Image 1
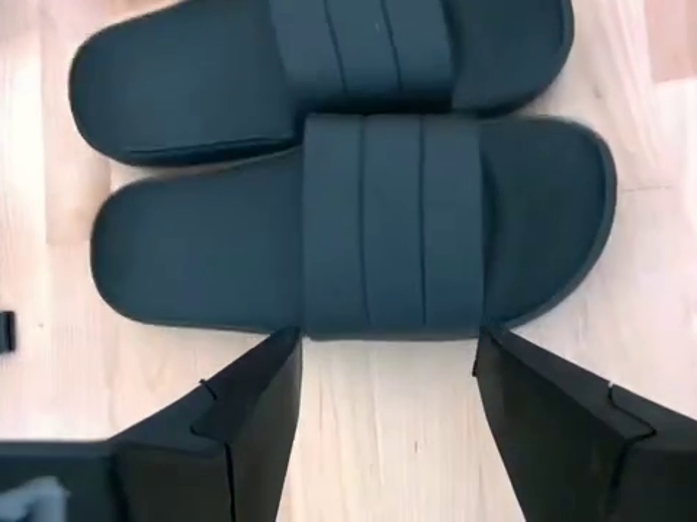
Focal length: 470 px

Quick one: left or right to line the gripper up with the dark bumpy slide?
left
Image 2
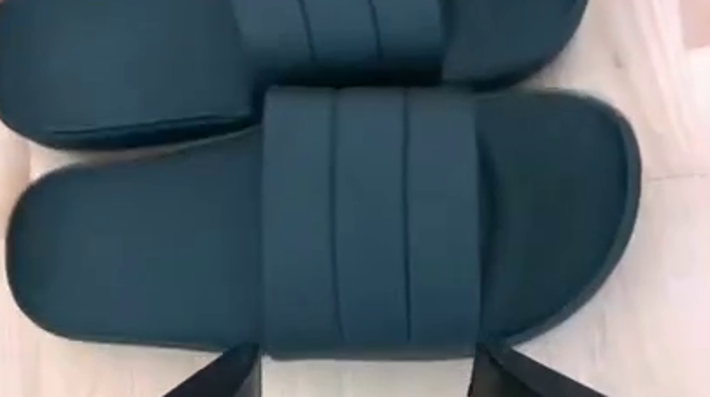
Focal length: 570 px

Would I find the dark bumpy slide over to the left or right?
left
